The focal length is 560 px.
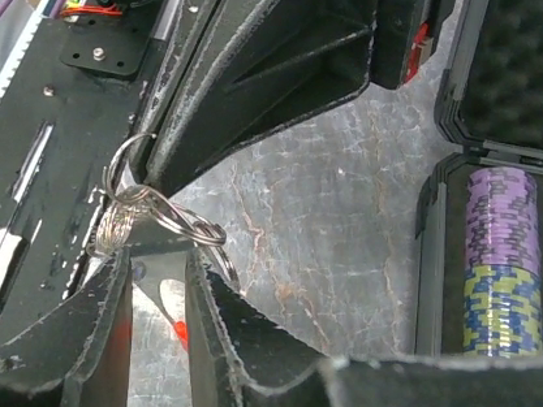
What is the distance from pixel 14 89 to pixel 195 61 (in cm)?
35.2

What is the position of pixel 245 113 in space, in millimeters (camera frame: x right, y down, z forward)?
(-8, -27, 172)

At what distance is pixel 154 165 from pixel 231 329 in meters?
0.078

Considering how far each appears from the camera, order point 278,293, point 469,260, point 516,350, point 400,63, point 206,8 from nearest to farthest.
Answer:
1. point 206,8
2. point 400,63
3. point 516,350
4. point 469,260
5. point 278,293

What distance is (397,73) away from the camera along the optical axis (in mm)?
185

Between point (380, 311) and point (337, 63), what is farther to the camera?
point (380, 311)

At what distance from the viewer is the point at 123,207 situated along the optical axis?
0.530ft

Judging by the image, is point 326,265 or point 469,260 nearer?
point 469,260

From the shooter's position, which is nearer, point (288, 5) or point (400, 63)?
point (288, 5)

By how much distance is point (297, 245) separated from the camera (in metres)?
0.409

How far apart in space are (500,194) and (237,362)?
0.322m

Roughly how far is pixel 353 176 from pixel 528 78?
128 mm

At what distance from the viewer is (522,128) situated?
410mm

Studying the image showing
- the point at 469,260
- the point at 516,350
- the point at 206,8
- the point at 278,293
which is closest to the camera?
the point at 206,8

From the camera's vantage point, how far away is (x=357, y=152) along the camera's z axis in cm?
45.0

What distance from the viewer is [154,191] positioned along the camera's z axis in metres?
0.160

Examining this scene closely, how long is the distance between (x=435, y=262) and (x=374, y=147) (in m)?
0.123

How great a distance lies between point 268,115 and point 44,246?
0.268 metres

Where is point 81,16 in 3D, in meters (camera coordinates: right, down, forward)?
(-0.167, -0.167, 0.474)

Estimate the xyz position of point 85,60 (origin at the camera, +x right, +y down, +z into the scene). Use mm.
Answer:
(-157, -121, 454)

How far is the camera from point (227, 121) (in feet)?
0.547

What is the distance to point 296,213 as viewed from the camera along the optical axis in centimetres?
42.1

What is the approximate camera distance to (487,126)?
40.9cm
